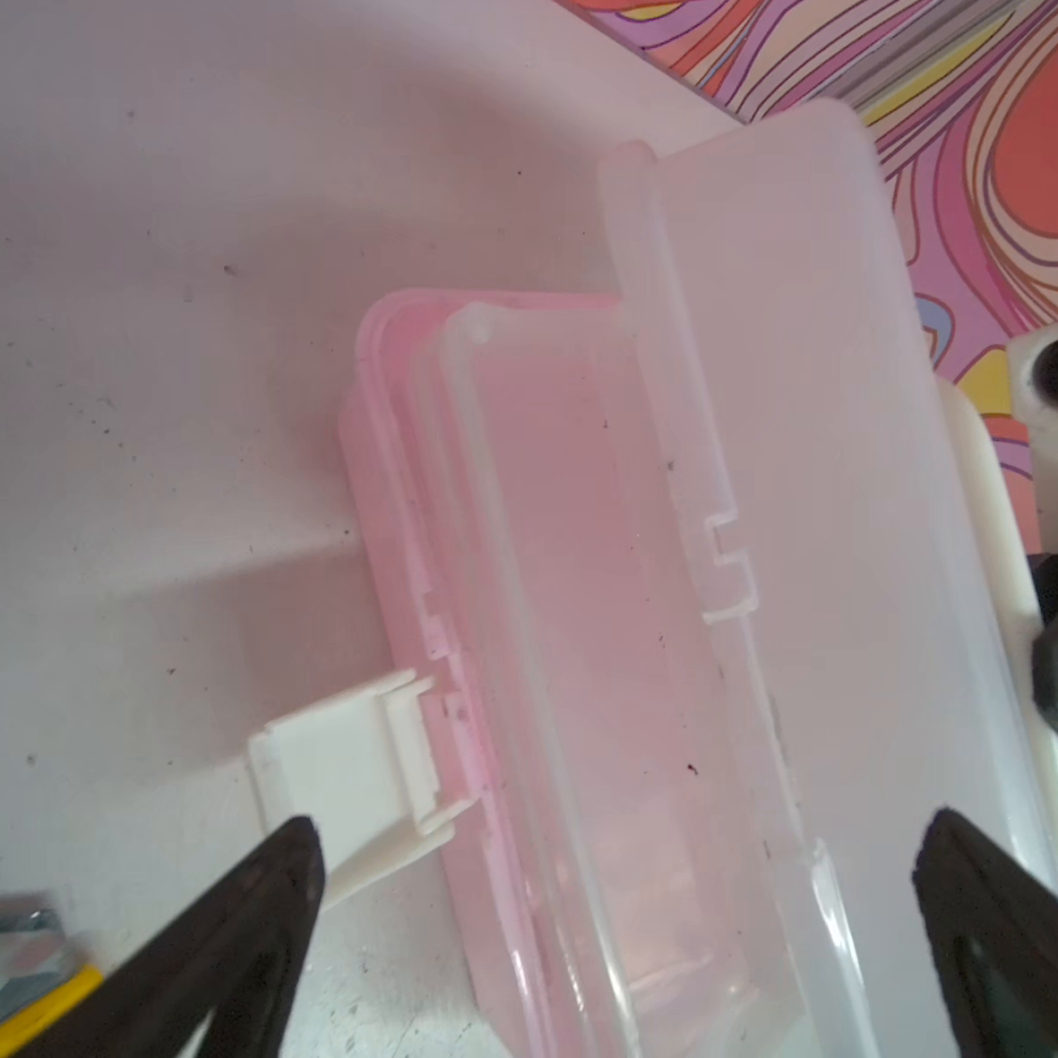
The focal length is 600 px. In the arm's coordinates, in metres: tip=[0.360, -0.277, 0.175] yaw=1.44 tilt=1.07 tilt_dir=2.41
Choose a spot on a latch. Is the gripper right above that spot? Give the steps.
Latch: at (348, 774)
Going straight down, the gripper lands at: (351, 813)
Error right in the picture ~ -0.002 m
Error up in the picture ~ 0.009 m
Picture right, in the arm's axes = (cos(yaw), sin(yaw)) = (cos(1.44), sin(1.44)) = (0.130, 0.991)
Picture up, in the arm's axes = (-sin(yaw), cos(yaw)) = (-0.991, 0.130)
Move = error right * picture right + error up * picture up = -0.002 * (0.130, 0.991) + 0.009 * (-0.991, 0.130) = (-0.009, -0.001) m
Target = tip + move = (0.360, -0.277) + (-0.009, -0.001) = (0.351, -0.278) m
Length of the move = sqrt((-0.009)**2 + (-0.001)**2) = 0.009 m
Lined up (within 0.02 m)? 0.009 < 0.02, so yes
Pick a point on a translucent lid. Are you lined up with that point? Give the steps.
Translucent lid: at (822, 450)
Going straight down, the gripper lands at: (351, 813)
Error right in the picture ~ 0.044 m
Error up in the picture ~ 0.073 m
Picture right, in the arm's axes = (cos(yaw), sin(yaw)) = (cos(1.44), sin(1.44)) = (0.130, 0.991)
Picture up, in the arm's axes = (-sin(yaw), cos(yaw)) = (-0.991, 0.130)
Move = error right * picture right + error up * picture up = 0.044 * (0.130, 0.991) + 0.073 * (-0.991, 0.130) = (-0.067, 0.053) m
Target = tip + move = (0.360, -0.277) + (-0.067, 0.053) = (0.293, -0.224) m
Length of the move = sqrt((-0.067)**2 + 0.053**2) = 0.085 m
Lined up (within 0.02 m)? 0.085 >= 0.02, so no
